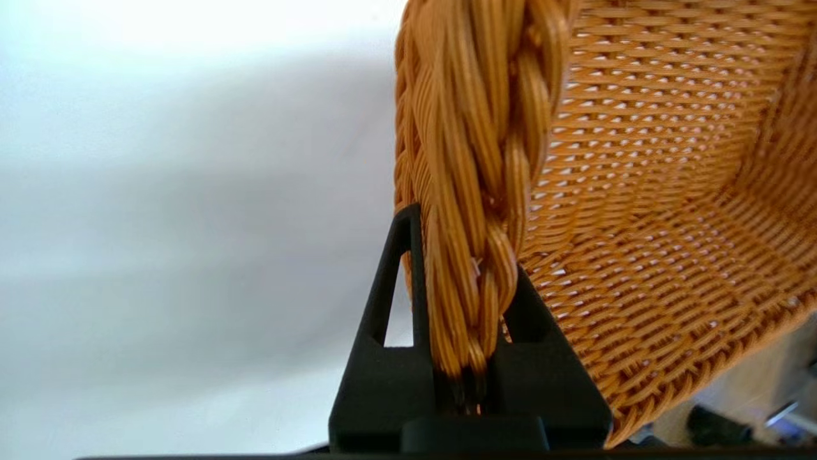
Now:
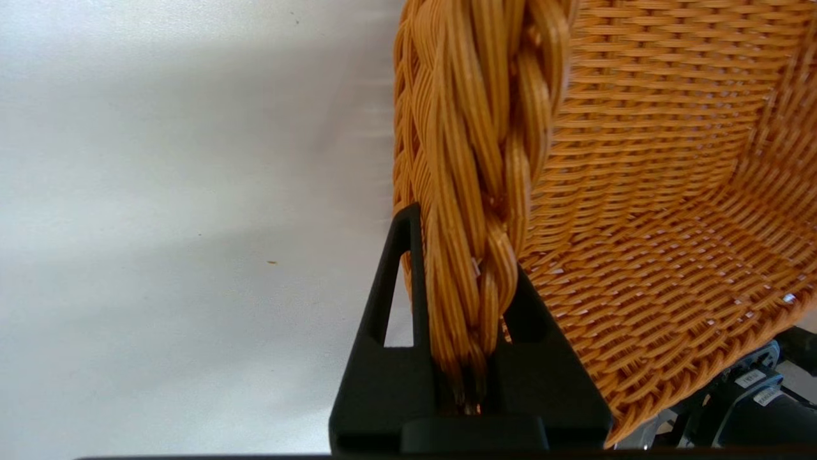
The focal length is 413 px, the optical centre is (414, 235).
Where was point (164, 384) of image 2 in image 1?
[162, 367]
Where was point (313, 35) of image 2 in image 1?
[283, 153]
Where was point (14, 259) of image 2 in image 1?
[95, 270]
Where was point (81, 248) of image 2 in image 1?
[133, 266]
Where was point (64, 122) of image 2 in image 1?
[142, 194]
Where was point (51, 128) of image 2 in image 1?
[134, 196]
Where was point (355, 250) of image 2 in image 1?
[300, 281]
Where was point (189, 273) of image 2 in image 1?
[193, 288]
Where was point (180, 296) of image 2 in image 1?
[185, 303]
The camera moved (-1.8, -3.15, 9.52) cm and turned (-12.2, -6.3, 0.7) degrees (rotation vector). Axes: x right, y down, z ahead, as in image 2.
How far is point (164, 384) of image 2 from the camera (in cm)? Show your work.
Same point in image 1: (162, 367)
Lens distortion: small
With the camera's turn undone = (162, 367) rotated by (12.2, 6.3, -0.7) degrees = (231, 273)
Shift in y = 273 - 384 = -111 px
Pixels from centre = 273 - 235 = 38 px
Depth = (focal length * move down - pixels from centre * move ahead) / shift = (413 * (-3.15) - 38 * 9.52) / (-111) = (-1300.95 - 361.76) / (-111) = -1662.71 / (-111) = 15.0 cm
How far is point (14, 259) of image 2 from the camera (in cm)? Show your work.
Same point in image 1: (95, 270)
Lens distortion: small
With the camera's turn undone = (95, 270) rotated by (12.2, 6.3, -0.7) degrees = (161, 186)
Shift in x = 161 - 14 = 147 px
Pixels from centre = 161 - 414 = -253 px
Depth = (focal length * move right - pixels from centre * move ahead) / shift = (413 * (-1.8) - (-253) * 9.52) / 147 = (-743.4 - (-2408.56)) / 147 = 1665.16 / 147 = 11.3 cm
